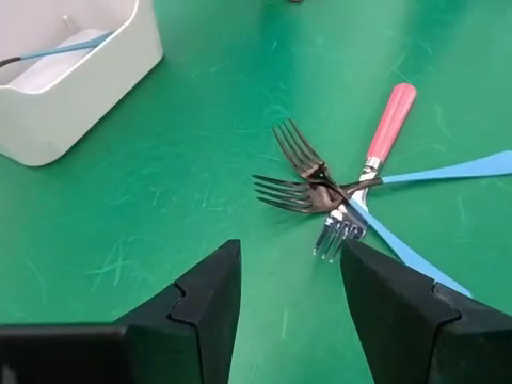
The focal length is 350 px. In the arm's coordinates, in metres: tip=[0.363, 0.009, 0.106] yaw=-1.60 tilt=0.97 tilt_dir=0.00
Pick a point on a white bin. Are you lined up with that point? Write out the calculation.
White bin: at (28, 115)
Spot straight below the gripper: (287, 338)
Error right in the image ~ -0.182 m
Error up in the image ~ 0.143 m
Image right, in the arm's axes = (cos(yaw), sin(yaw)) = (cos(-1.60), sin(-1.60)) = (-0.029, -1.000)
Image up, in the arm's axes = (-sin(yaw), cos(yaw)) = (1.000, -0.029)
Move = error right * image right + error up * image up = -0.182 * (-0.029, -1.000) + 0.143 * (1.000, -0.029) = (0.148, 0.178) m
Goal = tip + move = (0.363, 0.009) + (0.148, 0.178) = (0.511, 0.187) m
Distance to move = sqrt(0.148**2 + 0.178**2) = 0.231 m
Lined up (within 0.02 m)? 0.231 >= 0.02, so no
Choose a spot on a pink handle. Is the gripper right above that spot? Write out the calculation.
Pink handle: at (402, 96)
Spot straight below the gripper: (287, 338)
Error right in the image ~ 0.105 m
Error up in the image ~ 0.188 m
Image right, in the arm's axes = (cos(yaw), sin(yaw)) = (cos(-1.60), sin(-1.60)) = (-0.029, -1.000)
Image up, in the arm's axes = (-sin(yaw), cos(yaw)) = (1.000, -0.029)
Move = error right * image right + error up * image up = 0.105 * (-0.029, -1.000) + 0.188 * (1.000, -0.029) = (0.185, -0.110) m
Goal = tip + move = (0.363, 0.009) + (0.185, -0.110) = (0.548, -0.101) m
Distance to move = sqrt(0.185**2 + (-0.110)**2) = 0.215 m
Lined up (within 0.02 m)? 0.215 >= 0.02, so no
